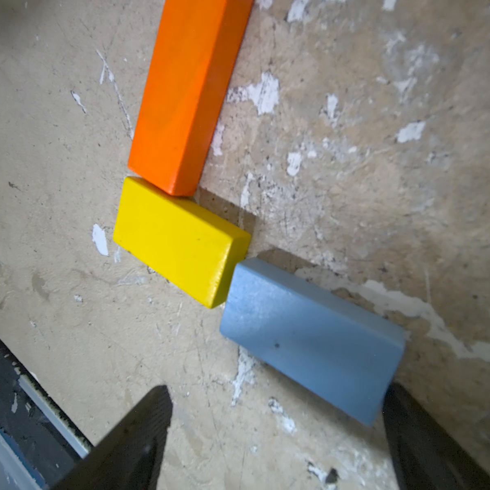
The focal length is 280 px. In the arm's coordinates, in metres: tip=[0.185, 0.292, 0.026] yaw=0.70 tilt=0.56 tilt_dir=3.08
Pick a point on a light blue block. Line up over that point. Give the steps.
Light blue block: pixel (312, 339)
Spot straight below the gripper: (295, 373)
Offset right in the picture ~ 0.012 m
Offset up in the picture ~ 0.022 m
Picture right, in the arm's axes = (cos(yaw), sin(yaw)) = (cos(0.70), sin(0.70)) = (0.765, 0.644)
Picture up, in the arm's axes = (-sin(yaw), cos(yaw)) = (-0.644, 0.765)
Move = offset right * picture right + offset up * picture up = 0.012 * (0.765, 0.644) + 0.022 * (-0.644, 0.765) = (-0.005, 0.025) m
Target = tip + move = (0.185, 0.292) + (-0.005, 0.025) = (0.180, 0.317) m
Length of the move = sqrt((-0.005)**2 + 0.025**2) = 0.025 m
Lined up before the move (within 0.02 m)? 0.025 >= 0.02, so no
